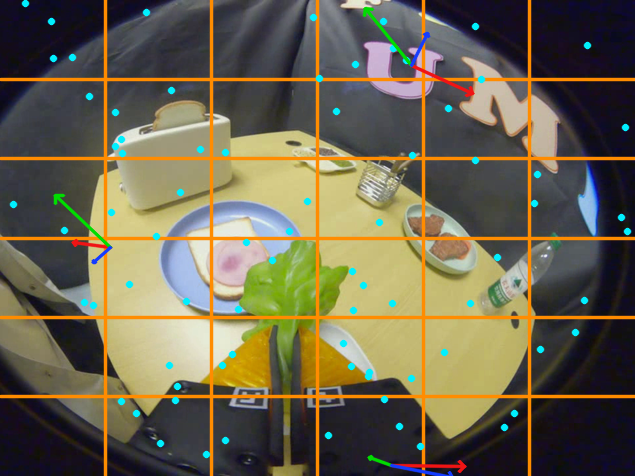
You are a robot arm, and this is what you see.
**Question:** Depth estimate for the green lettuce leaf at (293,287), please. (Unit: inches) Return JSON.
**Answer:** {"value_in": 5.9}

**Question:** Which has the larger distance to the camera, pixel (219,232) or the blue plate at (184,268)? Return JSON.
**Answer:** {"value": "pixel (219,232)"}

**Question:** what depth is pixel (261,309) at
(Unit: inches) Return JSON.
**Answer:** {"value_in": 5.8}

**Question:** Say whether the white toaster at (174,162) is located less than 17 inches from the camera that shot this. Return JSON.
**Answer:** {"value": true}

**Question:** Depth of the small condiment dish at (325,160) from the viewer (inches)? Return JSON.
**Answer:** {"value_in": 23.0}

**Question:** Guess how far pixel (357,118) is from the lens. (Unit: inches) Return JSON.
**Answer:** {"value_in": 26.3}

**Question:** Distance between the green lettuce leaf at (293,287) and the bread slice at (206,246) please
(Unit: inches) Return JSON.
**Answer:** {"value_in": 7.4}

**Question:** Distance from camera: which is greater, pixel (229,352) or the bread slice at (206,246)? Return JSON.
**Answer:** {"value": "bread slice at (206,246)"}

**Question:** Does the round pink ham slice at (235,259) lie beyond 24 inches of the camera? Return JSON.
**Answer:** {"value": false}

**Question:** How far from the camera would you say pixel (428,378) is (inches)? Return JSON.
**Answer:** {"value_in": 8.4}

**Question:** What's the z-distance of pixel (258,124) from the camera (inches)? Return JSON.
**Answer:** {"value_in": 32.6}

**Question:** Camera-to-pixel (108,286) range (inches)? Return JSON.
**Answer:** {"value_in": 7.9}

